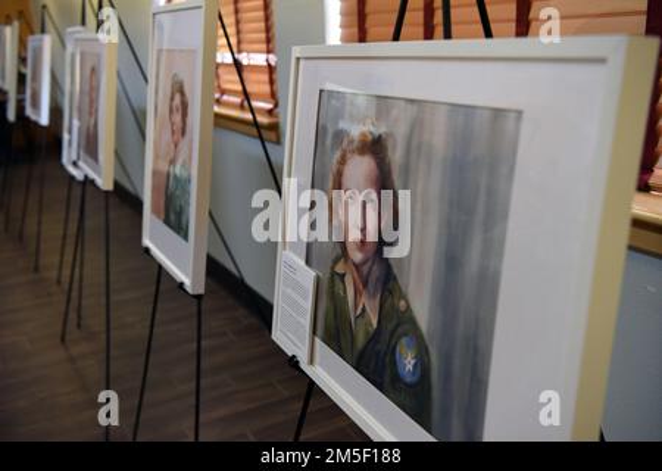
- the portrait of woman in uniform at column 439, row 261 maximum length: 1.5 ft.
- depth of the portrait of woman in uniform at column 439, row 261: 4.5 ft.
